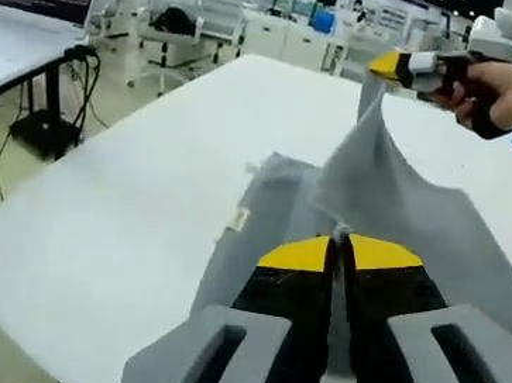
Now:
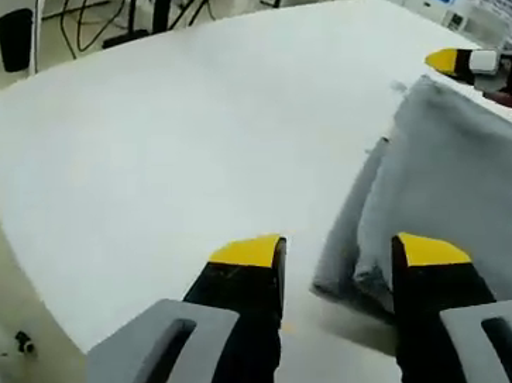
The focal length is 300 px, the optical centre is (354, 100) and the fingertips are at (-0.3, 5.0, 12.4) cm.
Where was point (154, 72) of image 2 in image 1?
[68, 201]
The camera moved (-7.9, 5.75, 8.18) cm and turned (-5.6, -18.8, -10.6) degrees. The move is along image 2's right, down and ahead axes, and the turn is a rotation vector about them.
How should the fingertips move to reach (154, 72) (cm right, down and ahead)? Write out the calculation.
Match in image 1: (68, 201)
Lens distortion: too large to triangulate
Depth ~ 20.5 cm
Right of the camera ~ -16.4 cm
Down from the camera ~ -2.3 cm
From the fingertips = (right, down, depth) - fingertips = (-16.4, -2.3, 20.5) - (-0.3, 5.0, 12.4) = (-16.1, -7.3, 8.1) cm
Between the fingers? no
